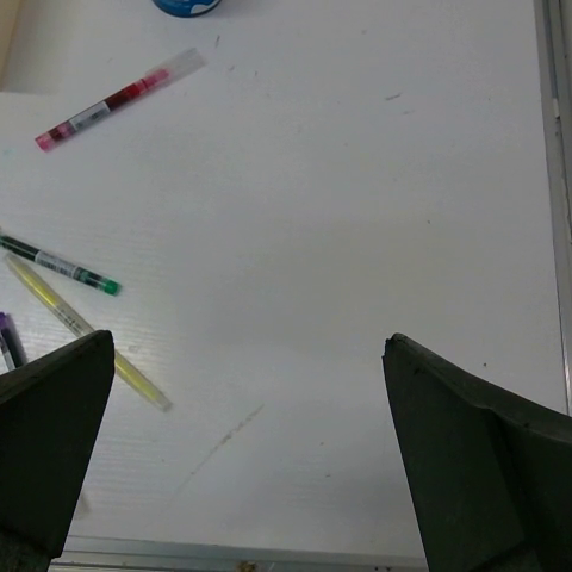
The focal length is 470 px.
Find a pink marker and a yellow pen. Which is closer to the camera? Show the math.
Pink marker: pixel (187, 62), depth ≈ 37.0 cm
Yellow pen: pixel (29, 277), depth ≈ 32.3 cm
Comparison: 32.3 < 37.0
Closer: yellow pen
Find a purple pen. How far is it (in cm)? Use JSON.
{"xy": [10, 346], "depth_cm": 30.9}
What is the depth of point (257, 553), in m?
0.29
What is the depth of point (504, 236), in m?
0.35
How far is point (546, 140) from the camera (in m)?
0.37
